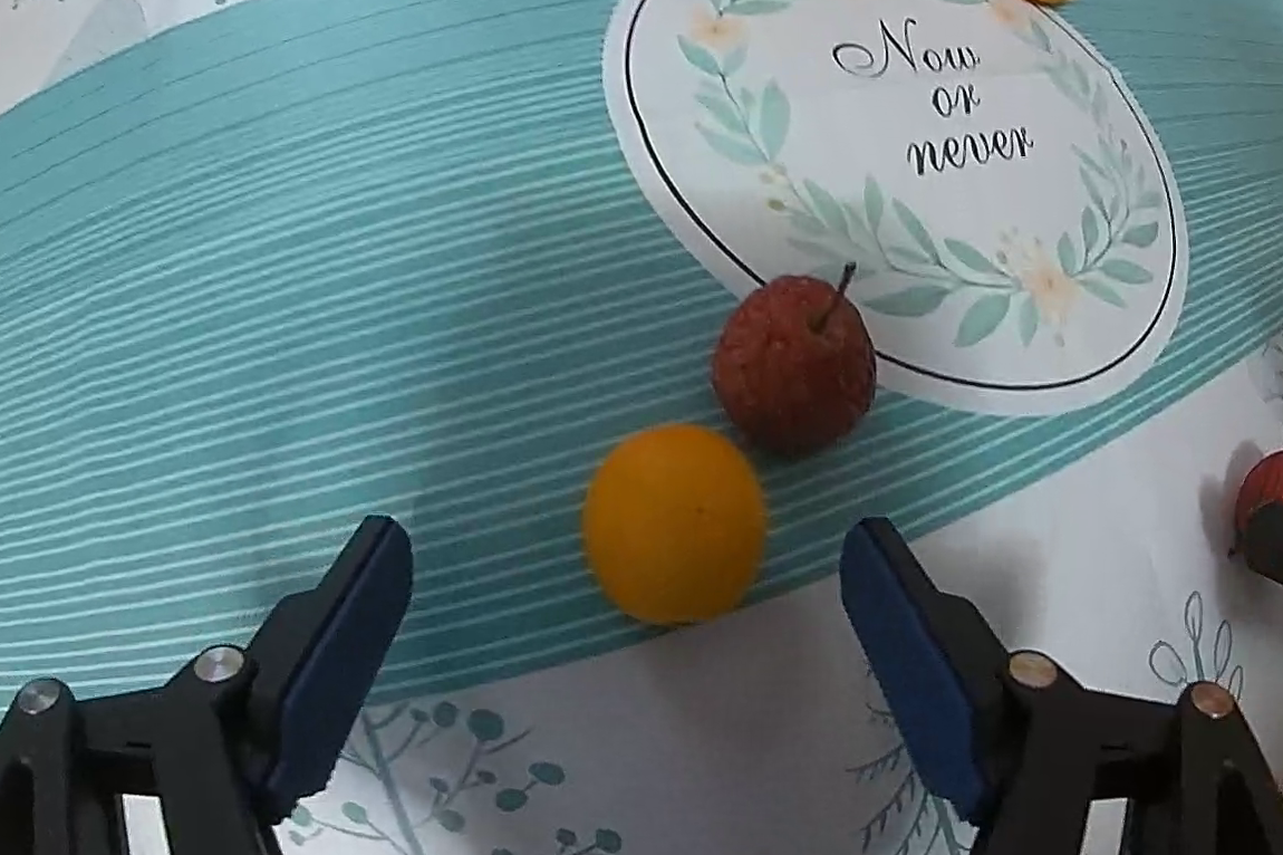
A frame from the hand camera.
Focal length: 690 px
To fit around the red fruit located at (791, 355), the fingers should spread 1.2 inches.
